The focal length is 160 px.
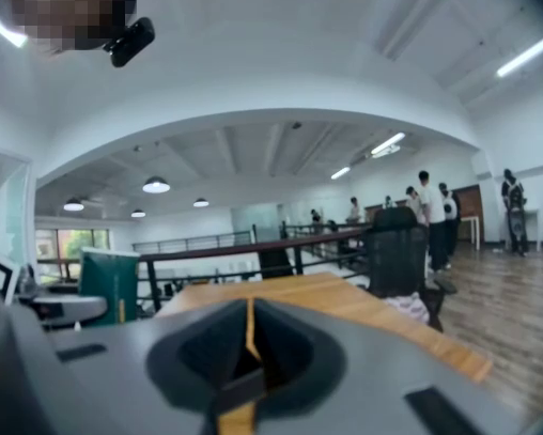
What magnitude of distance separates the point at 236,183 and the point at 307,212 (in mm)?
2749

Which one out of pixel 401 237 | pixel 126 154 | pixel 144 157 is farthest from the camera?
pixel 144 157

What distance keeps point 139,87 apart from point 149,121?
63.1cm

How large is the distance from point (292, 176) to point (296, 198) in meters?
0.84

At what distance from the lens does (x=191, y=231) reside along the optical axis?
5.35 m

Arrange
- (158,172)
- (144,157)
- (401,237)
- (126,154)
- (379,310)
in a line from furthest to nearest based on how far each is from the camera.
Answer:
(158,172)
(144,157)
(126,154)
(401,237)
(379,310)

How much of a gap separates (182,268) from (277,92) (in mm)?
6504

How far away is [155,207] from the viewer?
16.955 feet

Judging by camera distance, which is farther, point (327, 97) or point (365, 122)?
point (365, 122)

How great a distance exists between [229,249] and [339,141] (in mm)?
4730

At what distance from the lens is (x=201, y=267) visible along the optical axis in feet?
18.97

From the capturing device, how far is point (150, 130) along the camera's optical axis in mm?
1146

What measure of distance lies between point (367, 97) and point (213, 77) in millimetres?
1648

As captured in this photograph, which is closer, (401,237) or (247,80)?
(401,237)

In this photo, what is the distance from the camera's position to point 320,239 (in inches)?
50.88

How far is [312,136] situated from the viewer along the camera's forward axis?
4.29 meters

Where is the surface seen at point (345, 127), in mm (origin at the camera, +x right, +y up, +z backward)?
(1949, 2288, -3727)

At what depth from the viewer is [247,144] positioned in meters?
4.55

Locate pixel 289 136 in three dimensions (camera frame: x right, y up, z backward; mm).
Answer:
(523, 2255, -4242)

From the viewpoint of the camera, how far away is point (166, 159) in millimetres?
4114

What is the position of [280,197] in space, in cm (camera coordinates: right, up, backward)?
(33.1, 72.8, -575.8)

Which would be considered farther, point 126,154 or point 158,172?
point 158,172

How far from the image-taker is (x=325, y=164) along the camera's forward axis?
19.016 ft
